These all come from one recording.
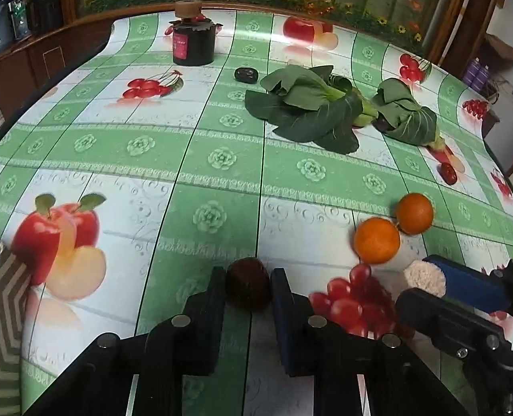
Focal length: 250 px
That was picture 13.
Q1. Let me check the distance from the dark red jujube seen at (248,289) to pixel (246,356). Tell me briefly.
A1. That's roughly 36mm.

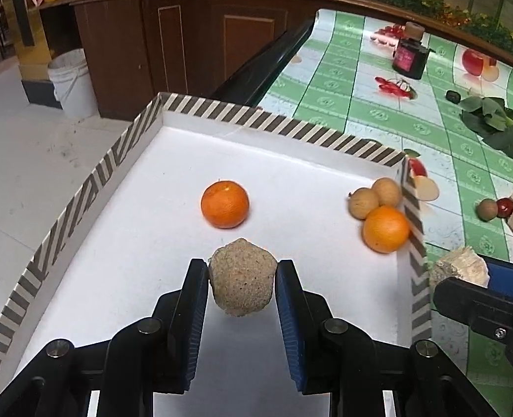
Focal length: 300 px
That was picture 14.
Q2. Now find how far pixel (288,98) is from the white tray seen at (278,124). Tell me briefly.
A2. My estimate is 117mm.

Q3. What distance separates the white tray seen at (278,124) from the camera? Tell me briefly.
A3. I'd say 248mm.

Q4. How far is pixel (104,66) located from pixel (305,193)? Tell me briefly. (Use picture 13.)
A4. Around 342mm, point to point.

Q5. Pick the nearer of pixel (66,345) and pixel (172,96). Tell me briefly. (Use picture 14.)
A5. Pixel (66,345), I think.

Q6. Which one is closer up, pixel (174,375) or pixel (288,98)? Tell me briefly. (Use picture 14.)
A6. Pixel (174,375) is nearer.

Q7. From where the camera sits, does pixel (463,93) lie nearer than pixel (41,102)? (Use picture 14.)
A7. yes

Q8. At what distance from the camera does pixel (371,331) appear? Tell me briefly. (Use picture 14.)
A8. 173mm from the camera.

